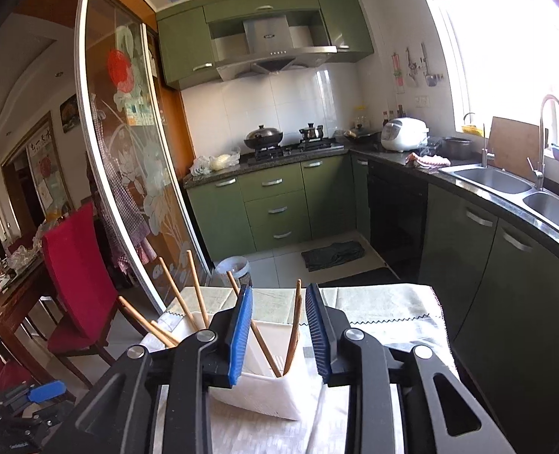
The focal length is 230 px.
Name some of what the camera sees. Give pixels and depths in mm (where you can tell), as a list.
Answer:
- holder [262, 392]: 182 mm
- sink counter [503, 180]

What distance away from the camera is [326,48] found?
1.337 meters

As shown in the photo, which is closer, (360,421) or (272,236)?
(360,421)

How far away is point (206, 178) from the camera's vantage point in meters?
1.598

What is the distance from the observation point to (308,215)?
181.9cm

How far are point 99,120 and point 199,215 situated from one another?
110.3 cm

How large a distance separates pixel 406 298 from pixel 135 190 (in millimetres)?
1144

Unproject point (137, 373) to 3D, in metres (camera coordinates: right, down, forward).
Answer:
(-0.044, 0.045, 0.051)

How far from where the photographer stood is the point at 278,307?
1.465ft

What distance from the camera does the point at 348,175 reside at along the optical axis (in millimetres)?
1699

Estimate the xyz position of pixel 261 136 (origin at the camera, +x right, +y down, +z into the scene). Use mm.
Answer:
(-132, -694, 1674)

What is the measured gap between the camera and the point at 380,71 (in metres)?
1.531

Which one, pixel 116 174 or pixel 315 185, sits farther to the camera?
pixel 315 185

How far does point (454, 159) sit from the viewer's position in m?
0.986

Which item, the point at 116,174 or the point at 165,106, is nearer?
the point at 116,174

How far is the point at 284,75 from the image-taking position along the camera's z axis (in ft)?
5.973

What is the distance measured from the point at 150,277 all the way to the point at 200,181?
2.847 feet

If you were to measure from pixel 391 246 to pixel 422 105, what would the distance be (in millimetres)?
1063
